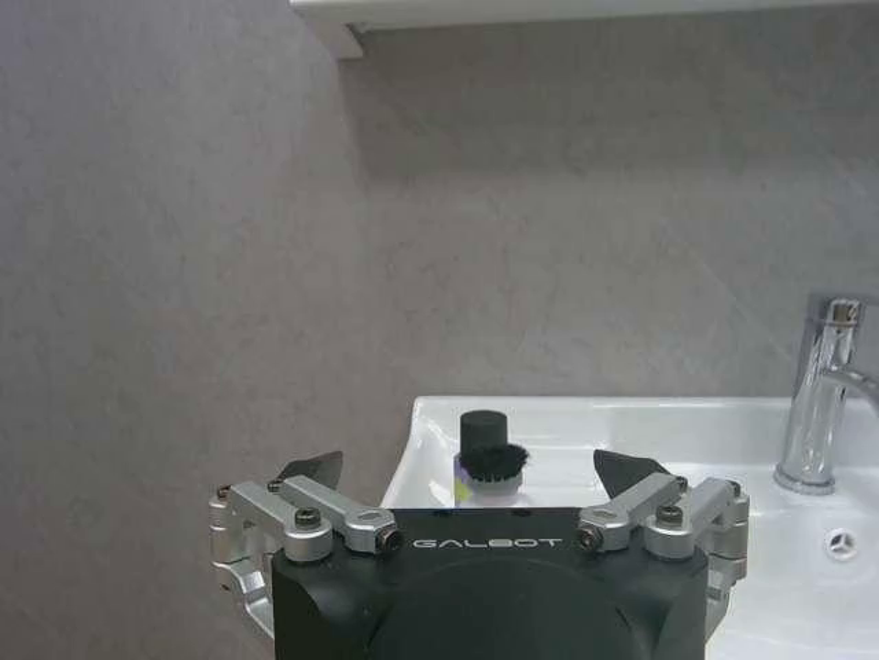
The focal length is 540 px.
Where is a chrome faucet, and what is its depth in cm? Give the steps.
Position in the image: (834, 316)
Endpoints: (816, 494), (855, 296)
Span in the image = sqrt((855 - 816)^2 + (494 - 296)^2) = 202 px
Real span ≈ 18.5 cm
Distance from the camera = focal length * real span / span in the image = 540 * 18.5 / 202 = 49.5 cm
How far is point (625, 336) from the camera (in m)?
0.571
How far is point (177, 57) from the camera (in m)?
0.556
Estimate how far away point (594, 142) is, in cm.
53.4
